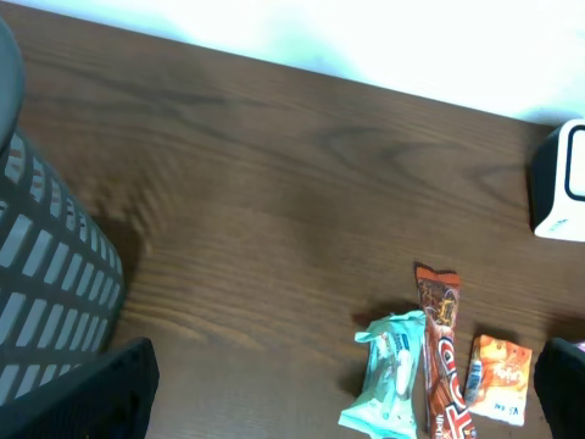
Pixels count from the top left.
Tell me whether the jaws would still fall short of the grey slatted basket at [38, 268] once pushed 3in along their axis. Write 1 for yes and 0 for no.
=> 1
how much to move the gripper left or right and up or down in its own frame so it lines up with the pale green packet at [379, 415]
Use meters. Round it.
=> Right by 0.03m, down by 0.24m.
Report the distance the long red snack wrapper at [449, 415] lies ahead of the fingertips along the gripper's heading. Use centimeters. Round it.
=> 18cm.
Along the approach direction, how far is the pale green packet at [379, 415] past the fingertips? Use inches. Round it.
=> 7in.
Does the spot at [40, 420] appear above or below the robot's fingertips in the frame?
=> Below.
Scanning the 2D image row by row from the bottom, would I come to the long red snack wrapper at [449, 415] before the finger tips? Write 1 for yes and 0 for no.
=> 1.
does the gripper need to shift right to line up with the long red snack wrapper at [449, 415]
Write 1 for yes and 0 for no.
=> 1
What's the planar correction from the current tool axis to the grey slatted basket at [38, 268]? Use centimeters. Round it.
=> Left by 18cm, down by 5cm.
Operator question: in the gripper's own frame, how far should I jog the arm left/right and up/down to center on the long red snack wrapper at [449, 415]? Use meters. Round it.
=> Right by 0.10m, down by 0.25m.
